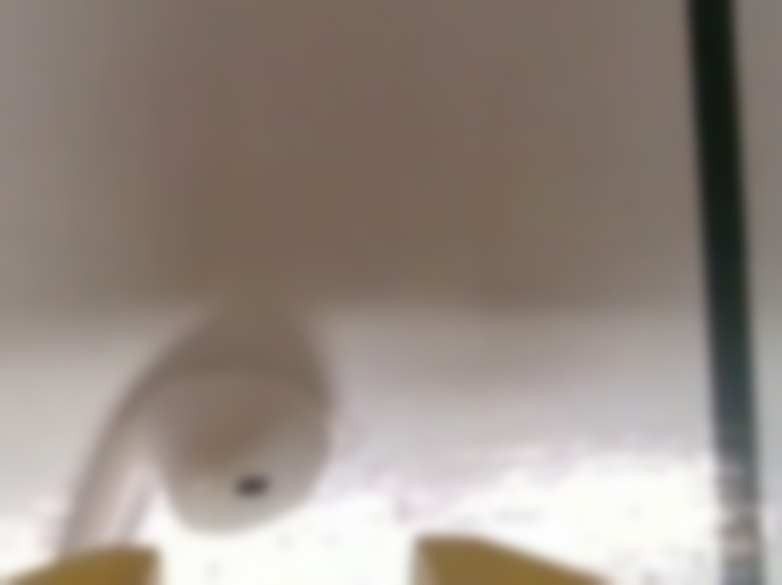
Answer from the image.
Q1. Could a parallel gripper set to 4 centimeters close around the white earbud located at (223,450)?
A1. yes

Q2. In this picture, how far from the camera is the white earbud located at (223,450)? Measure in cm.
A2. 12.1 centimeters

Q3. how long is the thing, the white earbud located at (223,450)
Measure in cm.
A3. 2.4 centimeters

